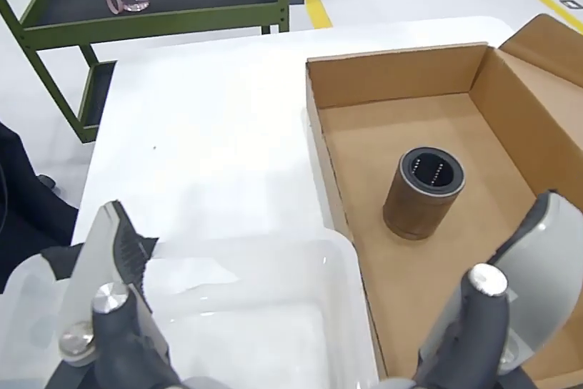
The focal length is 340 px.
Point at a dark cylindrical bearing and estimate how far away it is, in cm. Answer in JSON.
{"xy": [426, 204], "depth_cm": 25.6}
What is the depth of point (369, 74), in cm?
37.1
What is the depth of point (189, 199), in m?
0.331
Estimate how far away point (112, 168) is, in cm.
35.6
